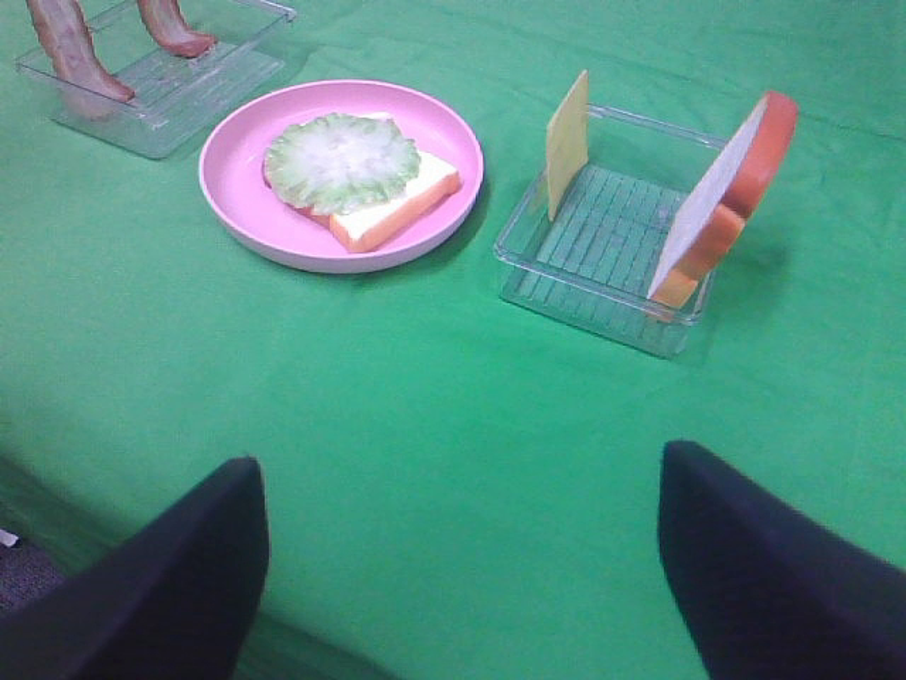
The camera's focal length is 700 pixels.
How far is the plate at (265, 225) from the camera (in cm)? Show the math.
True size ≈ 19.9 cm
Opposite edges: (200, 176), (482, 176)
Size in the image = 482 − 200 = 282 px
Depth = focal length × true size ÷ size in the image = 700 × 19.9 ÷ 282 = 49.4 cm
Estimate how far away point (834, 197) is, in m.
0.568
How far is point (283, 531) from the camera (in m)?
0.365
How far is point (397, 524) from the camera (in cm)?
37.0
